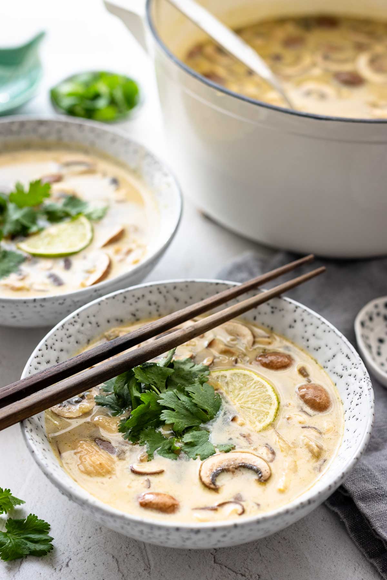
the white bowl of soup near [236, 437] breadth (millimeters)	176
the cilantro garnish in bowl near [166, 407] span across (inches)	2.2
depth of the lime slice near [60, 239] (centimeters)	61.7
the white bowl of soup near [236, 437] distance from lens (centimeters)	48.6
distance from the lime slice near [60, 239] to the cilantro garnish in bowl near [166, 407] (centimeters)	17.5
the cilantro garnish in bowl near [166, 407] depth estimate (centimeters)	48.8
